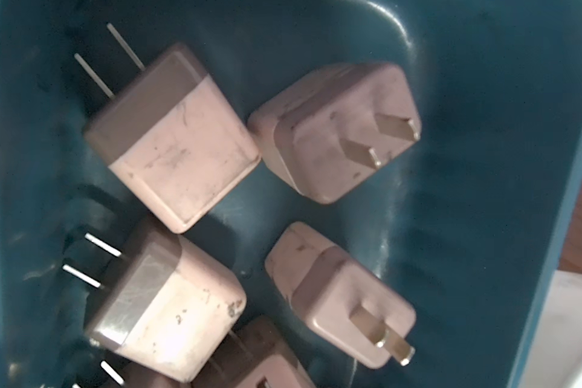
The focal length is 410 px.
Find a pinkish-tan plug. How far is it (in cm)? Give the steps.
Position in the image: (356, 313)
Endpoints: (317, 333), (368, 269)
Span in the image = √((368 - 317)² + (333 - 269)²) = 82 px
Physical span ≈ 2.6 cm
Depth = focal length · physical span / span in the image = 410 · 2.6 / 82 = 13.0 cm
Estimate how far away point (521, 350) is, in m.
0.136
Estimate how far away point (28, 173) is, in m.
0.100
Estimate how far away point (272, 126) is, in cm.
12.7
